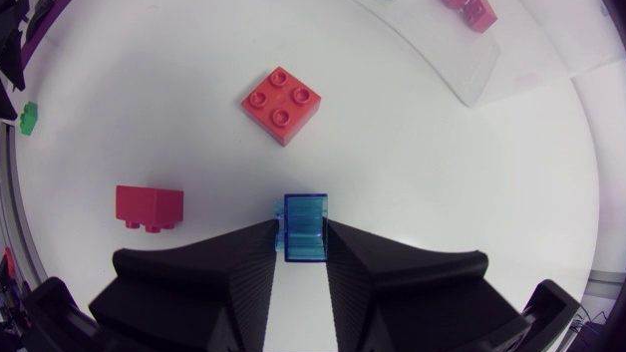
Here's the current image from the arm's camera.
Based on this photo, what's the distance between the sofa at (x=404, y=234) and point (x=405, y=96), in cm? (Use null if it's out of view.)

null

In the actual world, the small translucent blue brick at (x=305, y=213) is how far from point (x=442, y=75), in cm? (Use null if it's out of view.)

15.1 cm

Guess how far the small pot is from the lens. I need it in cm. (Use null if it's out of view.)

null

